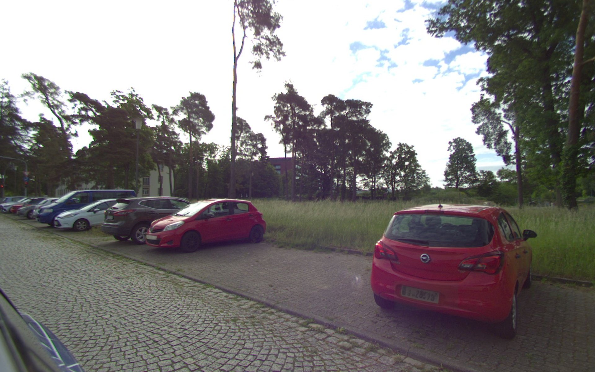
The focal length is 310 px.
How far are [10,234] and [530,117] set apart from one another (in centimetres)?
3042

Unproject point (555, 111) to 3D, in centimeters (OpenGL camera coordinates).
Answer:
(2061, 563, -2424)

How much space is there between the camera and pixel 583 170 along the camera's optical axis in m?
22.7

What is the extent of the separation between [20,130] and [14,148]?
12.9ft

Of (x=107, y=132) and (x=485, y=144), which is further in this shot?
(x=107, y=132)

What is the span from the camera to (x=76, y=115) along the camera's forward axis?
36548 mm

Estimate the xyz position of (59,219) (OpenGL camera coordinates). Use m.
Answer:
(-10.74, -1.53, -14.21)

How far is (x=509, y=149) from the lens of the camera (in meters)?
40.3

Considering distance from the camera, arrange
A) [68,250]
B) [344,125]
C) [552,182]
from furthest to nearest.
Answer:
[344,125], [552,182], [68,250]

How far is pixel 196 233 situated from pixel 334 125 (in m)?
48.9

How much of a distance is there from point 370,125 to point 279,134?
1521cm

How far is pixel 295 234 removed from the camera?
34.9ft

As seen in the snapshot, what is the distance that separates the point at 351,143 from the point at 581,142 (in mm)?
40157

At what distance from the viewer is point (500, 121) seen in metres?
39.5

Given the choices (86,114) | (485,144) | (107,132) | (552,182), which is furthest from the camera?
(107,132)

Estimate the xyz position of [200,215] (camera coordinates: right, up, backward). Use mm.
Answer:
(-2750, -878, -9161)

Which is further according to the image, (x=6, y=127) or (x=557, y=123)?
(x=6, y=127)

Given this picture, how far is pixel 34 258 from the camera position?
25.2 ft

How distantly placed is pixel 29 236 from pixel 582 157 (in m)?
31.7

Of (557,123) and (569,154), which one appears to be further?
(557,123)

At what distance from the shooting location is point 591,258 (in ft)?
19.2

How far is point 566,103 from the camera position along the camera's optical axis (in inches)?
812

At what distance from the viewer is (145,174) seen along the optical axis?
51.5m
